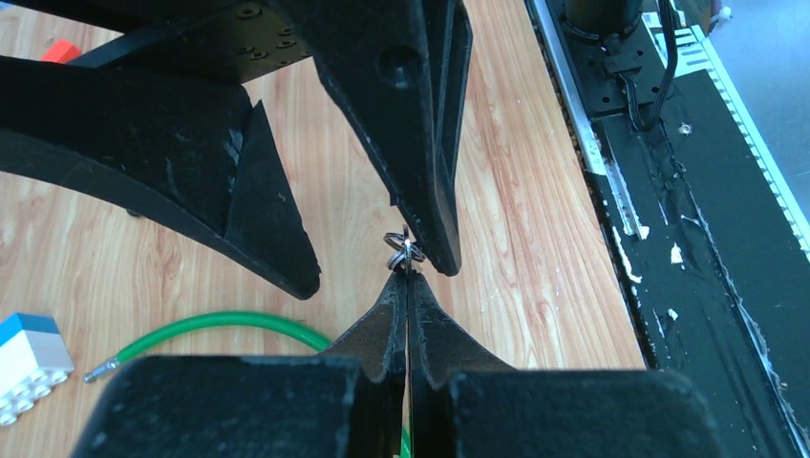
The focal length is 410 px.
Gripper needs to go left or right to reach the glossy green hose seen at (285, 326)? Return JSON.
Answer: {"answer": "left"}
How far is the studded blue brick seen at (24, 322) from the end effector fingertips? Answer in centimeters. No need to be exact. Return JSON.
Answer: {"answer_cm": 37}
How far does the hand need to go straight ahead to be even with the glossy green hose seen at (285, 326)? Answer in centimeters. No need to be exact. Return JSON.
Answer: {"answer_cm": 6}
